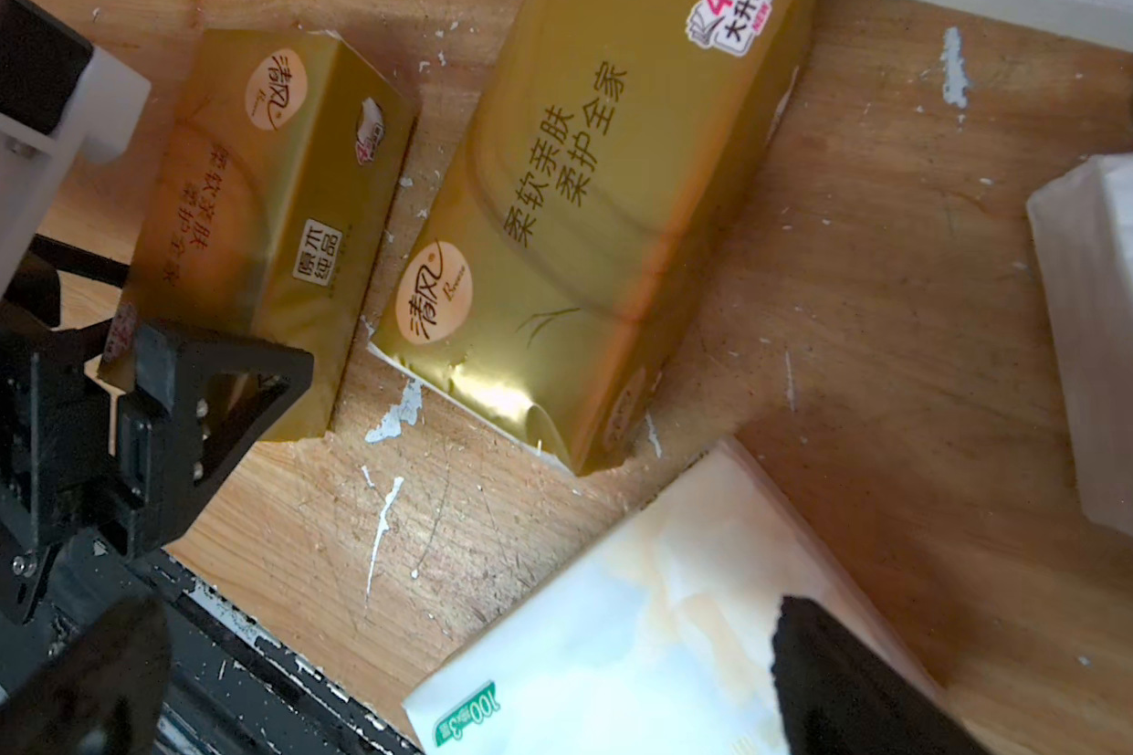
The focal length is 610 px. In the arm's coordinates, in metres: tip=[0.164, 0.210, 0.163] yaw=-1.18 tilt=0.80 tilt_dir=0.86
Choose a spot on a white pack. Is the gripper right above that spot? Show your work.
White pack: pixel (614, 653)
Where the gripper would land: (618, 545)
Gap right in the image ≈ -0.002 m
Gap up in the image ≈ -0.027 m
Image right, in the arm's axes = (cos(yaw), sin(yaw)) = (cos(-1.18), sin(-1.18)) = (0.381, -0.925)
Image up, in the arm's axes = (-sin(yaw), cos(yaw)) = (0.925, 0.381)
Move = gap right × image right + gap up × image up = -0.002 × (0.381, -0.925) + (-0.027) × (0.925, 0.381) = (-0.026, -0.008) m
Target = tip + move = (0.164, 0.210) + (-0.026, -0.008) = (0.138, 0.202) m
Distance to move = √((-0.026)² + (-0.008)²) = 0.027 m
Lined up (within 0.02 m)? 0.027 ≥ 0.02, so no
